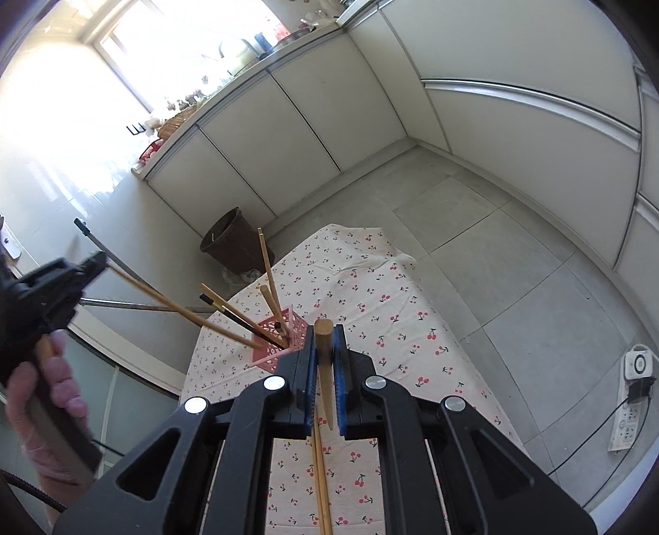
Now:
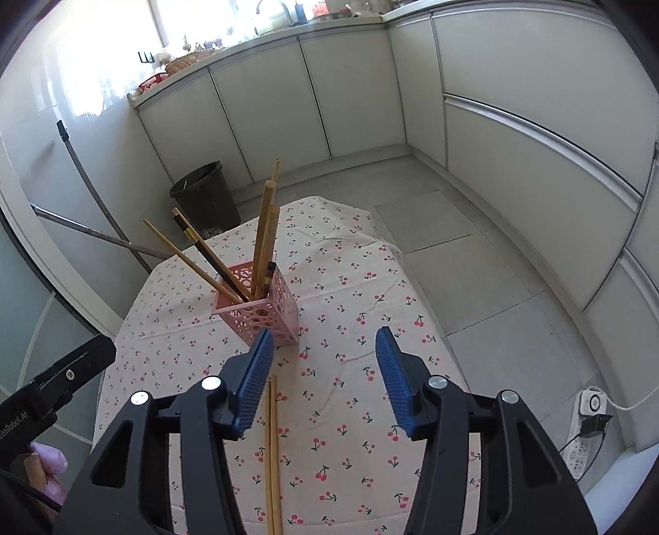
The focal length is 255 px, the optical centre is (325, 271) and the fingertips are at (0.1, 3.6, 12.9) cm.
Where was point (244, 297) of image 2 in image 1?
[277, 344]
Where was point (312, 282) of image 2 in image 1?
[335, 314]
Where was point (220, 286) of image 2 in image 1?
[252, 343]
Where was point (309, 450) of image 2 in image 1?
[348, 462]
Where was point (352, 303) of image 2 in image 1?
[371, 328]
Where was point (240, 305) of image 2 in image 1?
[272, 355]
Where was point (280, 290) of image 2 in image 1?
[303, 334]
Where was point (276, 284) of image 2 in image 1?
[299, 329]
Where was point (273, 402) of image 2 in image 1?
[316, 426]
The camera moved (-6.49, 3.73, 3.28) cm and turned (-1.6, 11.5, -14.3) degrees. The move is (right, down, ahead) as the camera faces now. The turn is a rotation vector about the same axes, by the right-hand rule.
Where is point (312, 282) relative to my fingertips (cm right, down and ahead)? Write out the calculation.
In image 1: (335, 314)
Lens distortion: small
Without the rotation = (335, 314) rotated by (1.6, -11.5, 14.3) degrees = (274, 302)
Shift in x = 274 - 312 = -38 px
Pixels from centre = 274 - 325 = -51 px
Depth = (focal length · move right - pixels from centre · move ahead) / shift = (255 · (-6.49) - (-51) · 3.28) / (-38) = (-1654.95 - (-167.28)) / (-38) = -1487.67 / (-38) = 39.1 cm
Right of the camera = (x - centre x) · depth / focal length = (312 - 325) · 39.1 / 255 = -2.0 cm
Down from the camera = (y - centre y) · depth / focal length = (282 - 271) · 39.1 / 255 = 1.7 cm
From the fingertips = (right, down, depth) - fingertips = (-2.0, 1.7, 39.1) - (0.1, 3.6, 12.9) = (-2.1, -1.9, 26.2) cm
Would closing now pinch that exact spot? no
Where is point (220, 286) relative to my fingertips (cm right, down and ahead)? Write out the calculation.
In image 1: (252, 343)
Lens distortion: small
Without the rotation = (252, 343) rotated by (1.6, -11.5, 14.3) degrees = (177, 313)
Shift in x = 177 - 220 = -43 px
Pixels from centre = 177 - 325 = -148 px
Depth = (focal length · move right - pixels from centre · move ahead) / shift = (255 · (-6.49) - (-148) · 3.28) / (-43) = (-1654.95 - (-485.44)) / (-43) = -1169.51 / (-43) = 27.2 cm
Right of the camera ≈ -11.9 cm
Down from the camera ≈ 1.7 cm
From the fingertips = (right, down, depth) - fingertips = (-11.9, 1.7, 27.2) - (0.1, 3.6, 12.9) = (-12.0, -1.9, 14.3) cm
Would closing now pinch that exact spot? no
